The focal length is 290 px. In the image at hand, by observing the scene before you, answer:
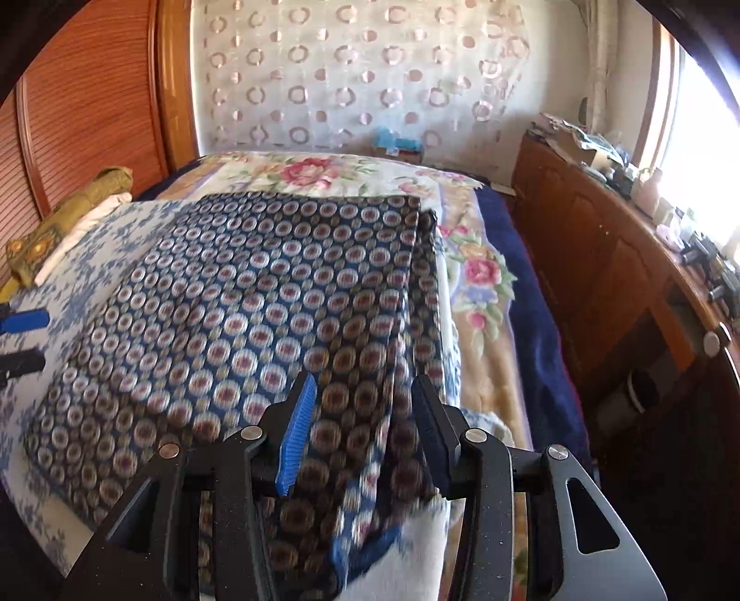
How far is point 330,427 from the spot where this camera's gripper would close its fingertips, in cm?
3.2

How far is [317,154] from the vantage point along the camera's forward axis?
121.1 centimetres

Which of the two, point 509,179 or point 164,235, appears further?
point 509,179

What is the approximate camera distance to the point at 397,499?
4.45 inches

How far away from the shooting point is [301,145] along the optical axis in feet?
5.883

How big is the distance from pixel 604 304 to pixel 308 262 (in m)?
1.163

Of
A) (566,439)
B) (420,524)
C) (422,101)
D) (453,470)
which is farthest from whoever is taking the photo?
(422,101)

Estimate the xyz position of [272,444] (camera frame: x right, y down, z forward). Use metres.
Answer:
(-0.027, 0.040, 0.072)

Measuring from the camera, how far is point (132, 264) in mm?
244

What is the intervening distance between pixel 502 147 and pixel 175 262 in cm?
209.2

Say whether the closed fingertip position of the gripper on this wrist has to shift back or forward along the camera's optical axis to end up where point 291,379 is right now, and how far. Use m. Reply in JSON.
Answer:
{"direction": "forward", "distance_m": 0.026}

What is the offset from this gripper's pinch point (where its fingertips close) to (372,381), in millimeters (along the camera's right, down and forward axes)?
(3, 4, 20)

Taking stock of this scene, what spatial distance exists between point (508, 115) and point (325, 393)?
2.102m

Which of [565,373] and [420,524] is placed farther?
[565,373]

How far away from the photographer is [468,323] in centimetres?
57.9

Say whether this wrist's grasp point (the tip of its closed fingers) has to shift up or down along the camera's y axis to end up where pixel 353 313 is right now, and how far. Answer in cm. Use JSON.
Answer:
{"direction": "up", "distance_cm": 3.2}

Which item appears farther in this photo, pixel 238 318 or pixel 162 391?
pixel 238 318

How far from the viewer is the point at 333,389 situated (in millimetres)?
151

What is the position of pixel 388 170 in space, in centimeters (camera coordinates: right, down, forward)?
(10.6, -59.2, 113.2)

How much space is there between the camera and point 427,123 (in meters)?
1.590

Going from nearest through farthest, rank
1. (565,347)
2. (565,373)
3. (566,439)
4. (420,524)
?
1. (420,524)
2. (566,439)
3. (565,373)
4. (565,347)

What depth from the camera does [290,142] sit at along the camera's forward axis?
1779mm

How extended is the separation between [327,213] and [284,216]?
1.67 inches

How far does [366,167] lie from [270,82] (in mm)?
1199

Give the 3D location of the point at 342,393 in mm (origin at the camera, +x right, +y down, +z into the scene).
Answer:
(-12, 47, 149)

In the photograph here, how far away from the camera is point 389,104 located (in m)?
1.540

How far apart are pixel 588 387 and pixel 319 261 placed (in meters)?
1.167
